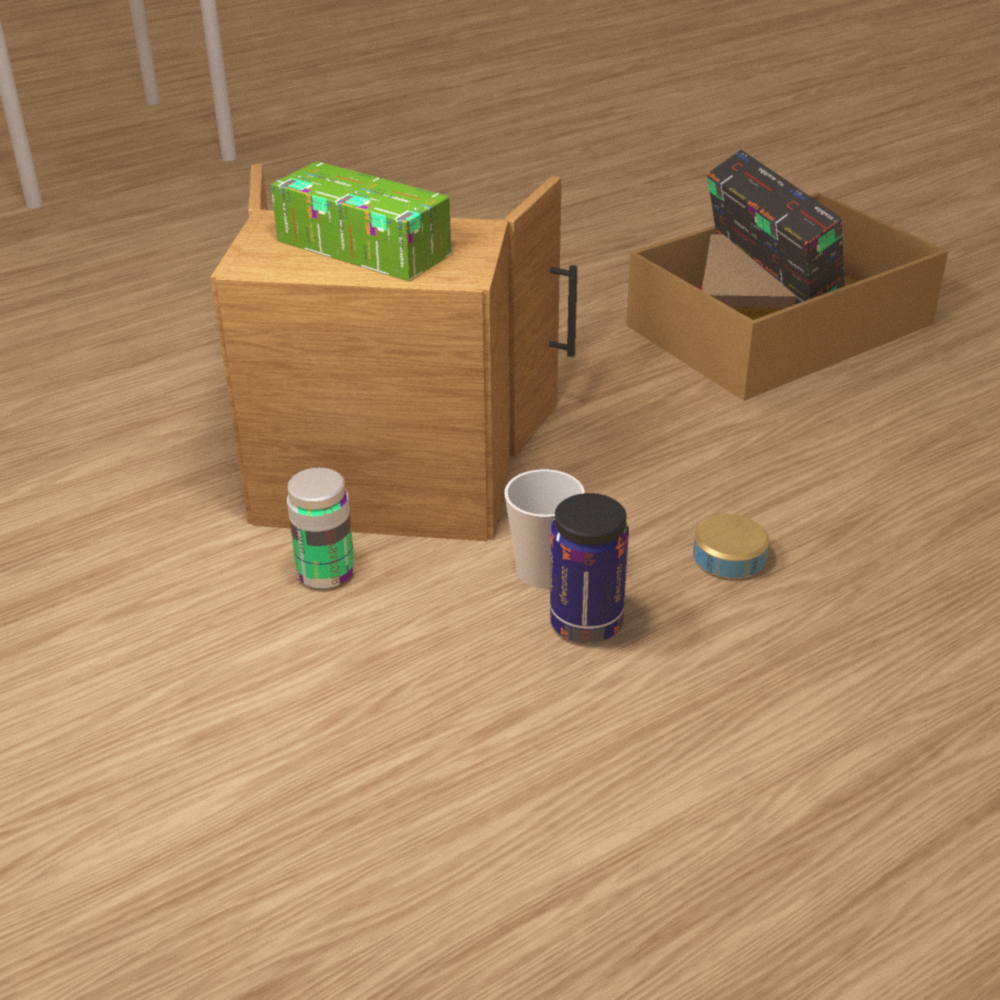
**Question:** Which is the far one, the jar located at x=588, y=567 or point x=715, y=346? Reply in plain English.
**Answer:** Point x=715, y=346.

**Question:** Depth estimate for the box located at x=778, y=226, please. No need to be exact. Reply in plain English.
**Answer:** Close to 176 centimeters.

**Question:** Along the viewing direction, how far away is the cup located at x=536, y=527? No need to be exact. Reply in plain English.
**Answer:** 143 centimeters.

**Question:** Which lies at the greater depth: point x=462, y=472 or point x=376, y=125? Reply in plain English.
**Answer:** Point x=376, y=125 lies farther out.

**Question:** What's the camera's distance to point x=795, y=219? No need to be exact. Reply in plain English.
**Answer:** Depth: 176 centimeters.

**Question:** checking depth order, point x=349, y=487 or point x=804, y=158 nearer the camera? Reply in plain English.
**Answer:** Point x=349, y=487 is closer to the camera.

**Question:** how far apart the jar located at x=588, y=567 and the box located at x=778, y=226
No need to be exact. Reply in plain English.
**Answer:** I'd say 67 centimeters.

